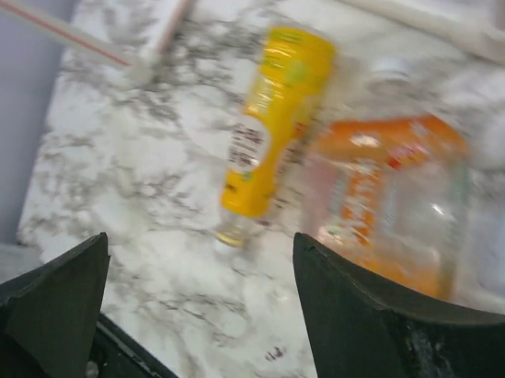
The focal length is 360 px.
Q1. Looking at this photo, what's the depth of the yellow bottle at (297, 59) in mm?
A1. 298 mm.

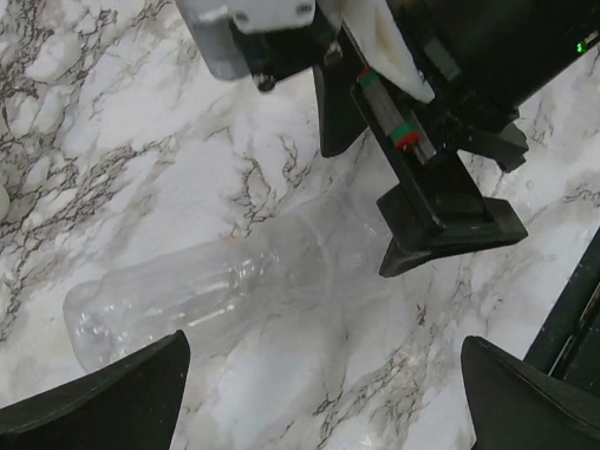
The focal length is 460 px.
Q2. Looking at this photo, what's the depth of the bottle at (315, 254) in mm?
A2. 305 mm.

